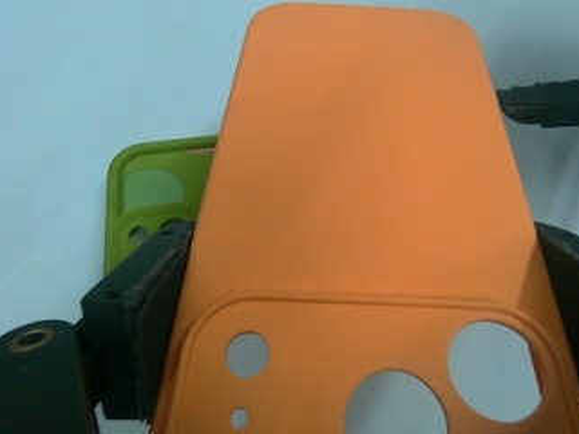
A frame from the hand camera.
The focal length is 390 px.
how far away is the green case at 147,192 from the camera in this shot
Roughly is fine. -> 18 centimeters
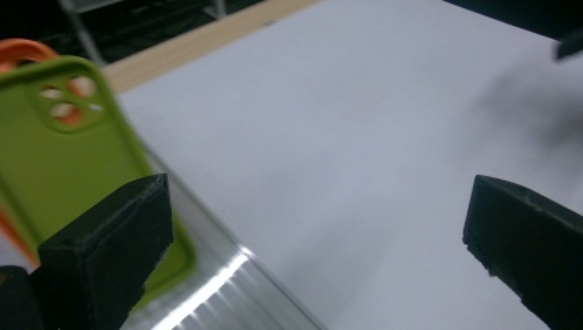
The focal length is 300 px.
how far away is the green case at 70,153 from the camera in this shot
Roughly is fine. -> 18 centimeters
